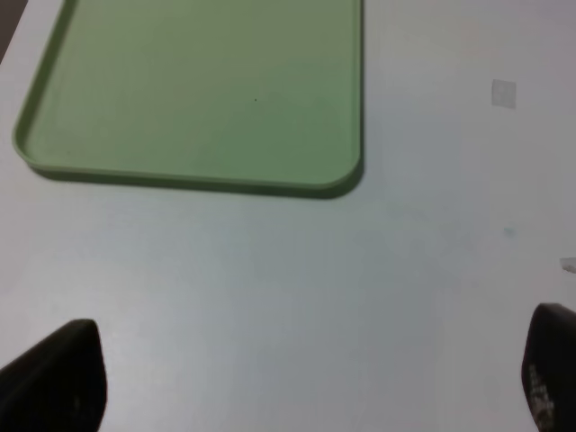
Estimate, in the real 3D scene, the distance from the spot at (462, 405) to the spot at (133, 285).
22.7 cm.

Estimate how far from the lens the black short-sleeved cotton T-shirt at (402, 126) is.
Not in this picture.

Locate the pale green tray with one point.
(199, 90)

